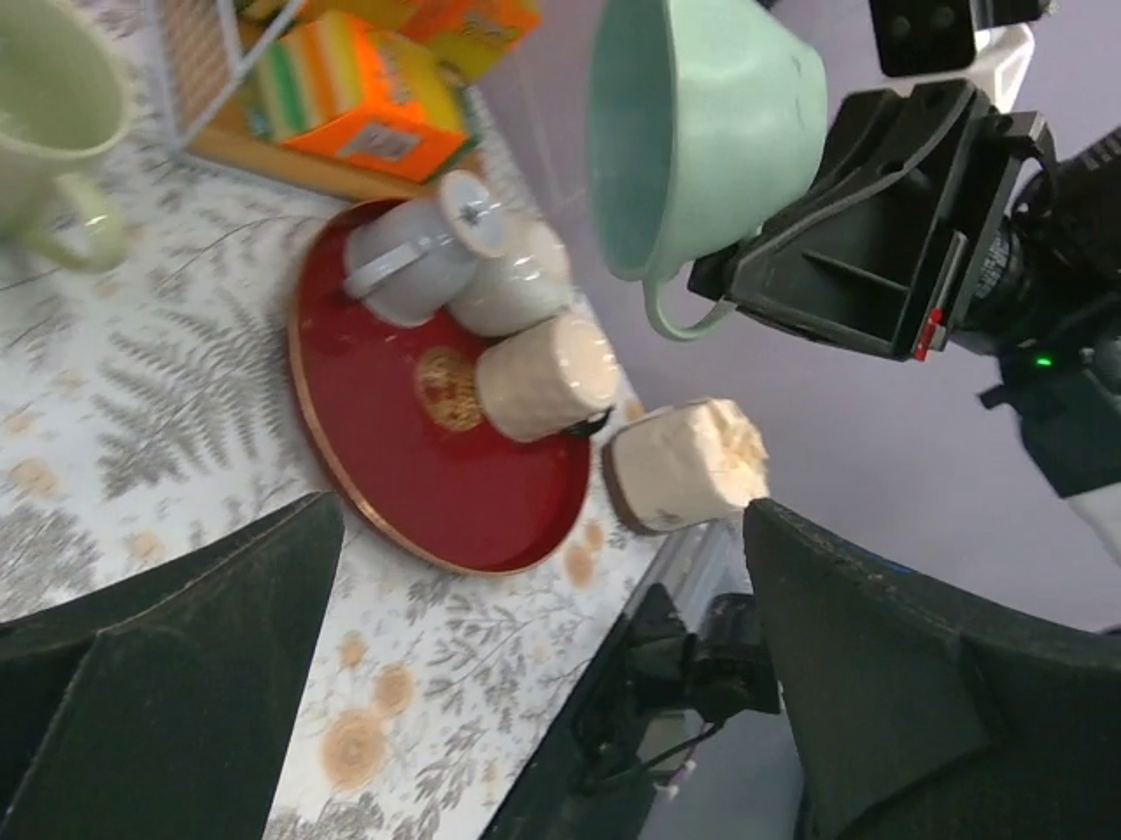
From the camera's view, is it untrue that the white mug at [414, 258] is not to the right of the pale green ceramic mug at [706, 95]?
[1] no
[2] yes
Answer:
1
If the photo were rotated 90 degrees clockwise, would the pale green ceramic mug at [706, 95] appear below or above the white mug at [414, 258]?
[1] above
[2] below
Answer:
2
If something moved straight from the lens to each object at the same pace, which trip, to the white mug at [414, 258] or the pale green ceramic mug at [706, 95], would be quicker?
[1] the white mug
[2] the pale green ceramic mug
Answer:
2
